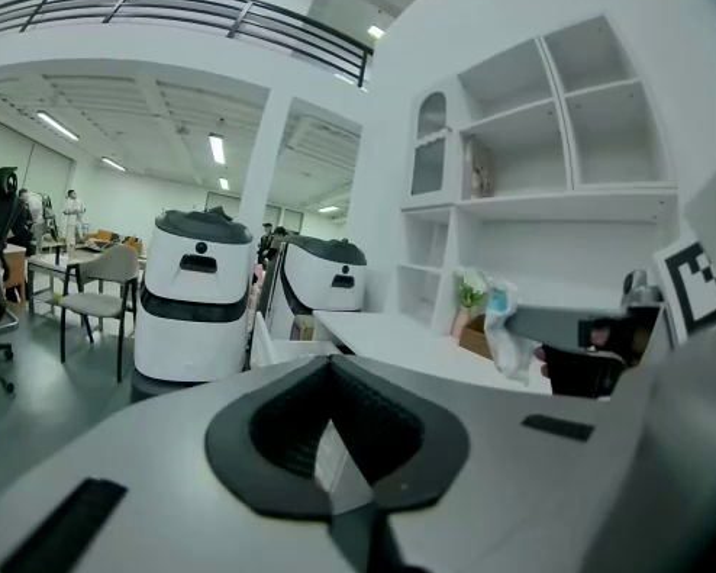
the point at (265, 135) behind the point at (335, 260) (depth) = 0.20 m
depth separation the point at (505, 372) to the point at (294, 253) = 1.04 m
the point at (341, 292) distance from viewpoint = 1.29 m
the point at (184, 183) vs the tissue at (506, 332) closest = the tissue at (506, 332)
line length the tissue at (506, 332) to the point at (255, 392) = 0.21 m
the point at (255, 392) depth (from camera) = 0.07 m
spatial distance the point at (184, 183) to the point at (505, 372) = 5.91 m
